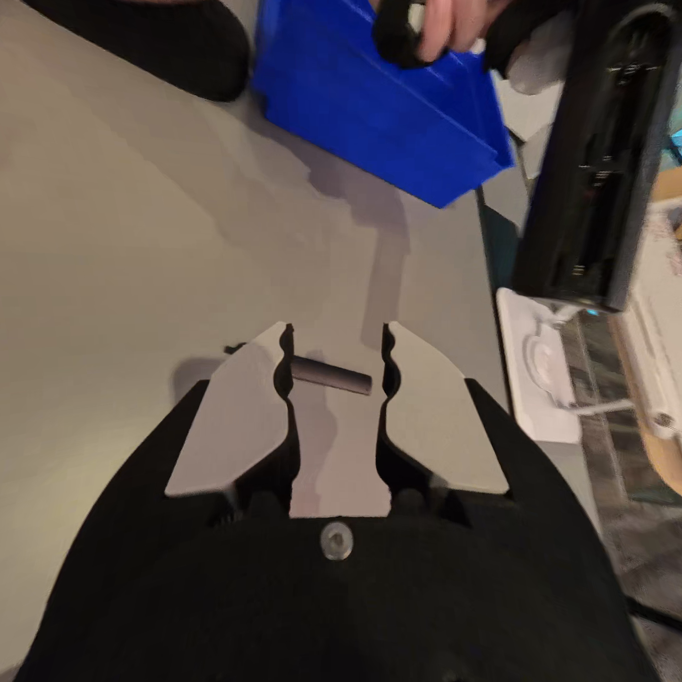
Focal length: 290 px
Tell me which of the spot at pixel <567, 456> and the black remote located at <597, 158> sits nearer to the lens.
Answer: the black remote located at <597, 158>
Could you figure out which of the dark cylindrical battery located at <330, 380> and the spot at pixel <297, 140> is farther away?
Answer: the spot at pixel <297, 140>
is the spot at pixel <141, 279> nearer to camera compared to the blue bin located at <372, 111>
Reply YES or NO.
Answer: YES
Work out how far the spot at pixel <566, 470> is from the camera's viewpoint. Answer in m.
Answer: about 0.408 m
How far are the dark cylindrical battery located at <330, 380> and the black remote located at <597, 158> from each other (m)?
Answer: about 0.212 m
